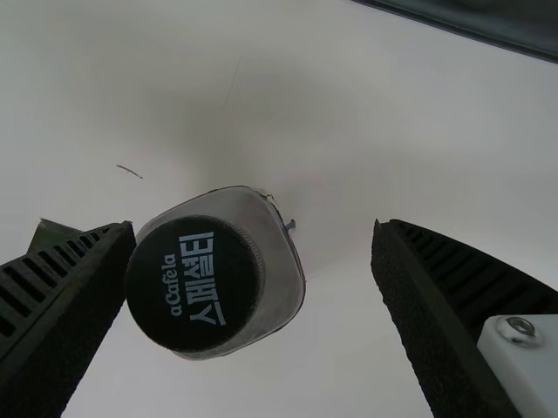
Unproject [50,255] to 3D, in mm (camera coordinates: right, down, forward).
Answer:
(-60, 12, 88)

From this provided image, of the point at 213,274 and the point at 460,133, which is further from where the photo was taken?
the point at 460,133

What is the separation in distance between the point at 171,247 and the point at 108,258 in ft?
0.057

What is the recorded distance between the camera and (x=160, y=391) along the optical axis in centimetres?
24.5

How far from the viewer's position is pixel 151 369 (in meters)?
0.247

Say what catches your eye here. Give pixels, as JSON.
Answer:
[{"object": "bottle", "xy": [277, 283]}]

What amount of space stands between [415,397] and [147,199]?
24.9 centimetres

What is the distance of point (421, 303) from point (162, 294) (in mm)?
67

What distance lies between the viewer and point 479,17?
0.271 meters

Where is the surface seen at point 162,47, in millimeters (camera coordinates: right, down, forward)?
(-95, -131, 276)

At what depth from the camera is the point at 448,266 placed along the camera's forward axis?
8.6 cm

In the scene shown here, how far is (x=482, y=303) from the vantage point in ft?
0.240

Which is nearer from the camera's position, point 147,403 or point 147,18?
point 147,403

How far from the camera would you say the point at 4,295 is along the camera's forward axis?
7.5 cm

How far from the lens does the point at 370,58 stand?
28.0 cm

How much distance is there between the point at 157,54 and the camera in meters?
0.275

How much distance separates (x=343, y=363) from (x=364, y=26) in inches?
10.59

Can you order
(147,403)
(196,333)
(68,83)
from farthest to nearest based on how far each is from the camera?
(68,83)
(147,403)
(196,333)
